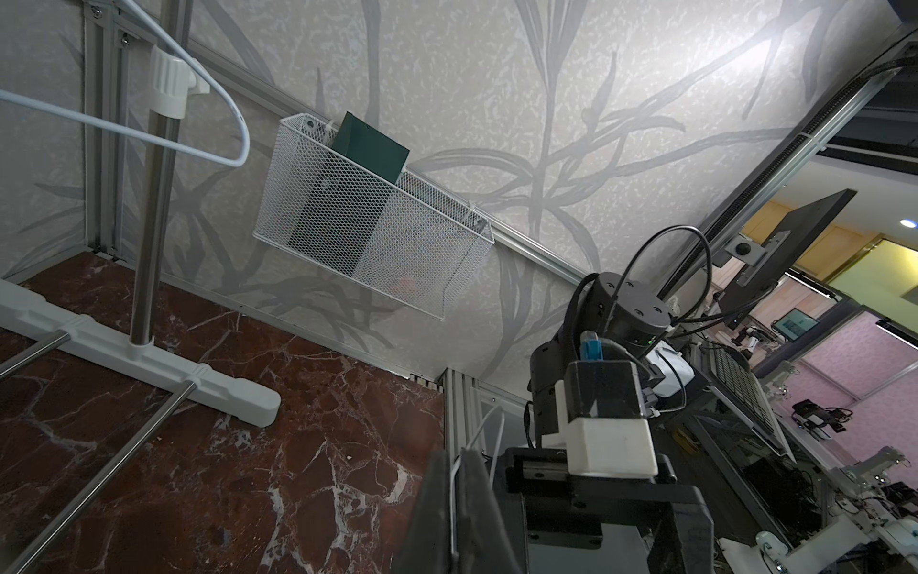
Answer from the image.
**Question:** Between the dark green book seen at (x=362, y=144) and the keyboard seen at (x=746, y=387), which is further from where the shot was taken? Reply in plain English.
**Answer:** Seen from the camera, of the keyboard seen at (x=746, y=387) and the dark green book seen at (x=362, y=144) the further one is the keyboard.

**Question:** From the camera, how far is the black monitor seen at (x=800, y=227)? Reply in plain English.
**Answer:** The black monitor seen at (x=800, y=227) lies at roughly 20.9 inches from the camera.

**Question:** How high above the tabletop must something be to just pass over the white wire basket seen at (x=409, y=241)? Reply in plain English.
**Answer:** The top of the white wire basket seen at (x=409, y=241) is 14.4 inches above the tabletop.

